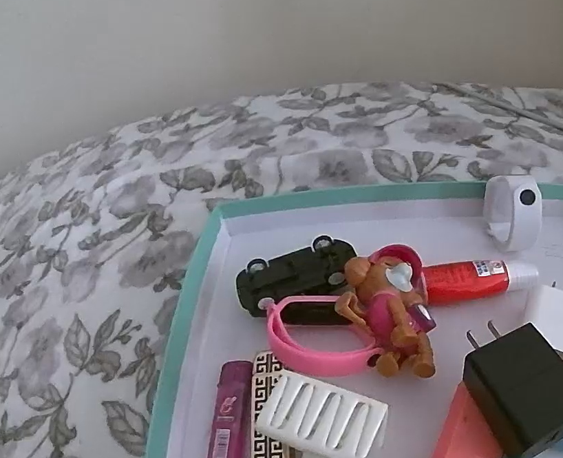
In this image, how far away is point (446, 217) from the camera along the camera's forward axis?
0.290 meters

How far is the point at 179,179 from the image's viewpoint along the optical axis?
404mm

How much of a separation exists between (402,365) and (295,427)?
0.083 m

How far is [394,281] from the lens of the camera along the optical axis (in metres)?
0.214

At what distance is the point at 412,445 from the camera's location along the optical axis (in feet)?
0.587

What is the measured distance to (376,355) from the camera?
203 millimetres

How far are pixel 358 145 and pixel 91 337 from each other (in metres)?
0.280

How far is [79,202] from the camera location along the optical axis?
45.9 centimetres

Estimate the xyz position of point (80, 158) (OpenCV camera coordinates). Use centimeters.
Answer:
(-29.6, -12.0, 57.1)

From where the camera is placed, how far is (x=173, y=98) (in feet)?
1.959

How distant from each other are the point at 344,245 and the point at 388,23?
36.4 cm

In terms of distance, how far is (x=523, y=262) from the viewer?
224 mm

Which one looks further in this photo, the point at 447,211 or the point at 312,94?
the point at 312,94

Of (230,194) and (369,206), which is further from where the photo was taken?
(230,194)

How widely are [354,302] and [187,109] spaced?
441 millimetres

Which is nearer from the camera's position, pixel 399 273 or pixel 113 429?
pixel 399 273

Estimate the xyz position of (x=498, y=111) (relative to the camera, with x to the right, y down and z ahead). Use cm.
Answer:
(21.8, -13.9, 40.3)

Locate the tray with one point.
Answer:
[177,337]
